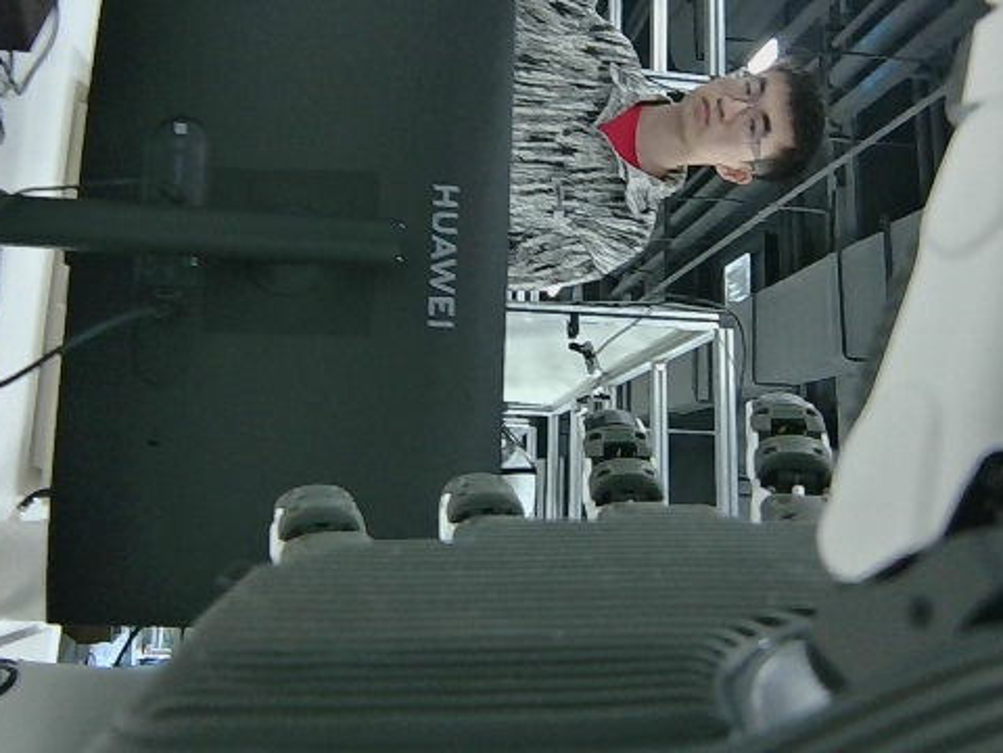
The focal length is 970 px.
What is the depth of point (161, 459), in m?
0.672
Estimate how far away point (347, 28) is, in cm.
73.2
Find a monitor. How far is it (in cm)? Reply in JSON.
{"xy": [335, 57], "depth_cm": 72.7}
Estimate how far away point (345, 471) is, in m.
0.681
